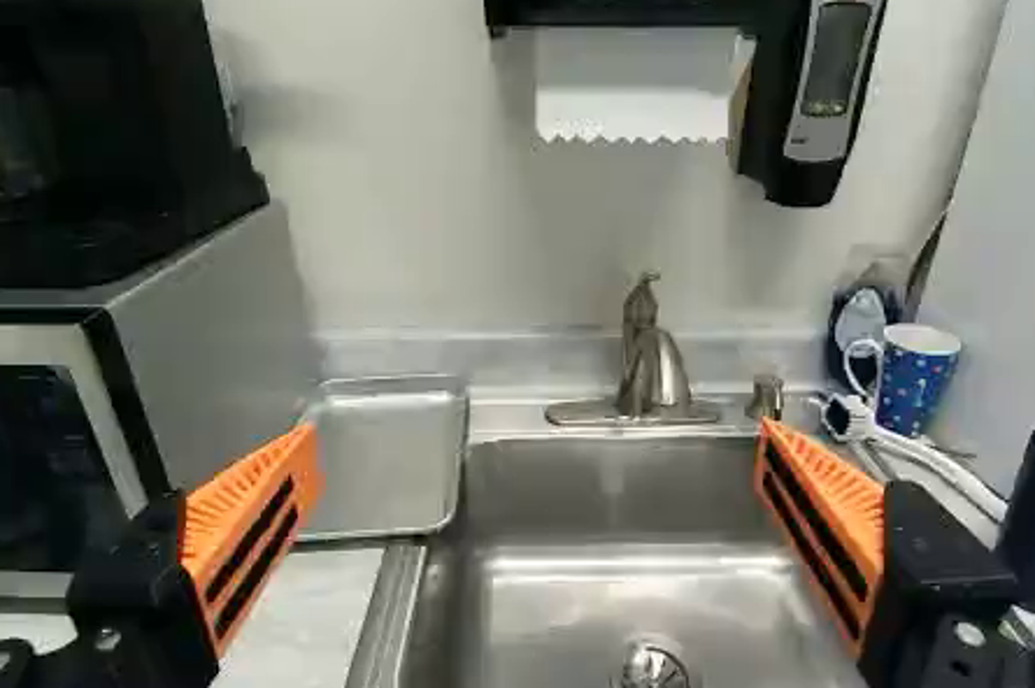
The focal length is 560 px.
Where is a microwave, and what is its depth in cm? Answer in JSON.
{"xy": [29, 414], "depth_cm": 43.0}
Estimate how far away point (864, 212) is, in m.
0.814
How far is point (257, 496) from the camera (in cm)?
14.1
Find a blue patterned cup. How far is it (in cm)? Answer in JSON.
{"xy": [917, 354], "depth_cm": 70.9}
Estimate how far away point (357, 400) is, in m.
0.846
